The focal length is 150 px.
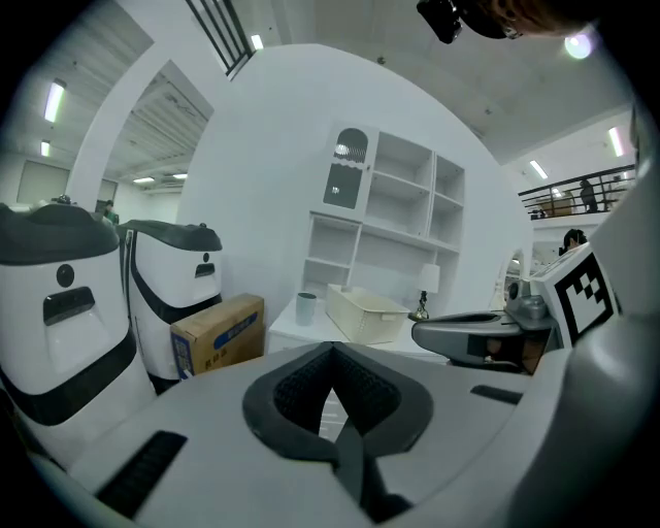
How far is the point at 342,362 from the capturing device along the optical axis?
0.293 ft

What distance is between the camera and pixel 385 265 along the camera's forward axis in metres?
1.111

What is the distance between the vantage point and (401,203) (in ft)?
3.481

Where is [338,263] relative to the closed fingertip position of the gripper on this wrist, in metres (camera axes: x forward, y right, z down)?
(0.751, 0.041, -0.072)

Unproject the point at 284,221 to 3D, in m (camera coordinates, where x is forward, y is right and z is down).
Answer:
(1.086, -0.334, -0.333)

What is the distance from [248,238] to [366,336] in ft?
3.462

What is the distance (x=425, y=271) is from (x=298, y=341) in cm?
86.1

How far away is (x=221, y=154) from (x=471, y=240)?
2.330m

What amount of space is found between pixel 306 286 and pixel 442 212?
1184 millimetres

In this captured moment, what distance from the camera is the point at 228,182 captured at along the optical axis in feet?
3.481

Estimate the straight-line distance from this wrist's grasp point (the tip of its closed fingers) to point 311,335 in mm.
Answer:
474

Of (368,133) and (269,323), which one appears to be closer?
(368,133)

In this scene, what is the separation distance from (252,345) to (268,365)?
1047mm

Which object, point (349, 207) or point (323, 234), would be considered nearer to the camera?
point (349, 207)

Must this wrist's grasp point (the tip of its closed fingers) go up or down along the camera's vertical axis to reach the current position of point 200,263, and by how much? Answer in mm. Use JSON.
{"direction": "up", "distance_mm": 71}

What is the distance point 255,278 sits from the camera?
1.118 metres

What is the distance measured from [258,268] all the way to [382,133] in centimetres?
127.4

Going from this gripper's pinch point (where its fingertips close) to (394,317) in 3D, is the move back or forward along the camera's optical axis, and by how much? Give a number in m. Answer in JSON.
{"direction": "forward", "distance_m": 0.435}

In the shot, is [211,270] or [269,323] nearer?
[211,270]

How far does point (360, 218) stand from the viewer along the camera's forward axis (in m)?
0.819

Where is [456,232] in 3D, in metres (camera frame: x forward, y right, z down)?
(0.889, 0.869, -0.236)

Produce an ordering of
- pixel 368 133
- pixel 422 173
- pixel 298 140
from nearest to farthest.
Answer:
pixel 368 133
pixel 422 173
pixel 298 140

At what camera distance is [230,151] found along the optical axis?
1037 millimetres

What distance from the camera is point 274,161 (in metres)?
1.048

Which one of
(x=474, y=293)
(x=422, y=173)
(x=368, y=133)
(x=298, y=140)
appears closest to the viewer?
(x=368, y=133)

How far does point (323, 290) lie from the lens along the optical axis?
3.632 ft

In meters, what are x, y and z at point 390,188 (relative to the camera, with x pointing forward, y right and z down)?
(0.942, 0.405, -0.528)
